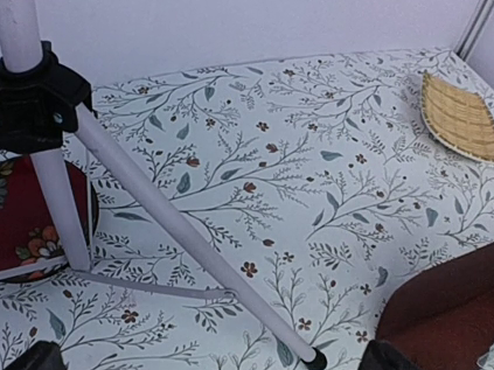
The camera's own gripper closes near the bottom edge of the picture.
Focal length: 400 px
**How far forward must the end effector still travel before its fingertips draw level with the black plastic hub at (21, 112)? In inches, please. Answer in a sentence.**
Moving straight along its axis, the tool tip reaches the level of the black plastic hub at (21, 112) after 3.9 in.

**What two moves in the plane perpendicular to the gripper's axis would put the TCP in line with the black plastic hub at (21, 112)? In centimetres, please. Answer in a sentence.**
Aligning the claw with the black plastic hub at (21, 112) in the tool frame takes 8.7 cm left and 3.7 cm up.

